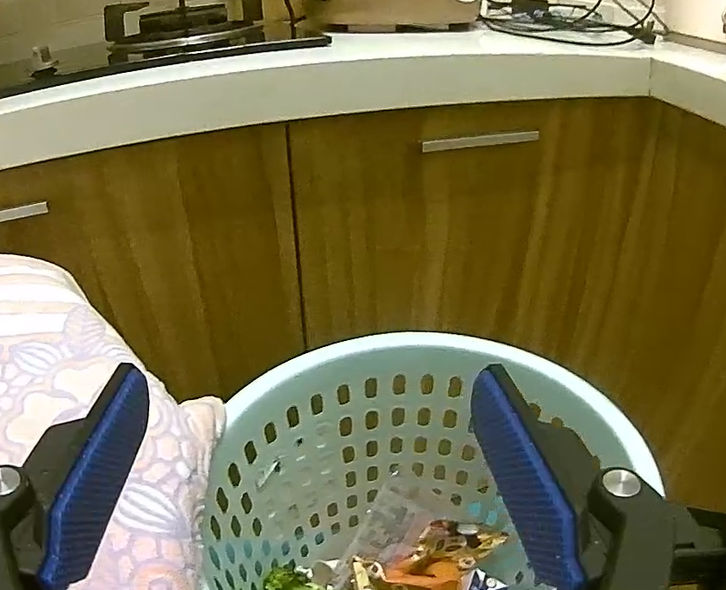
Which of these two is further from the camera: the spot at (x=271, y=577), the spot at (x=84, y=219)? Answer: spot at (x=84, y=219)
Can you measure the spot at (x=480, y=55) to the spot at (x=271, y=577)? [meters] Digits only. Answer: 0.489
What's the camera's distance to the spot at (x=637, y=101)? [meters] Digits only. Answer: 0.568
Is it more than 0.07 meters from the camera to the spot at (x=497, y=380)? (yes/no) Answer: Yes.
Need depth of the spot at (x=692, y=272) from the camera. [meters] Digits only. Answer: 0.573
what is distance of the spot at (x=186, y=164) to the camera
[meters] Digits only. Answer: 0.448
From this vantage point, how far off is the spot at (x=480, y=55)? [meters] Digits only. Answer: 0.470
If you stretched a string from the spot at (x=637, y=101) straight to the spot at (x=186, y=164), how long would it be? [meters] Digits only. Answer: 0.527
